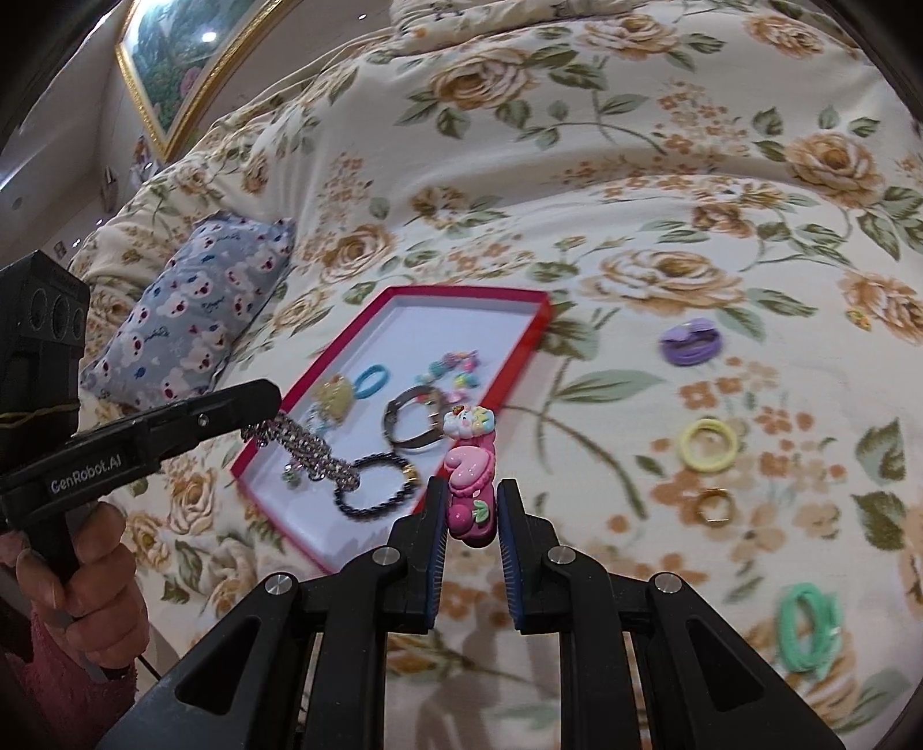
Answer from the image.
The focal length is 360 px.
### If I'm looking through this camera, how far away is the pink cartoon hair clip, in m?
I'd estimate 0.125 meters.

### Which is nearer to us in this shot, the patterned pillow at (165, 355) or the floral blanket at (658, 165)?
the floral blanket

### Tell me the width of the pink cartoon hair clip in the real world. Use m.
Around 0.015 meters across.

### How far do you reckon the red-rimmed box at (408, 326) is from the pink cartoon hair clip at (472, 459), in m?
It's about 0.296 meters.

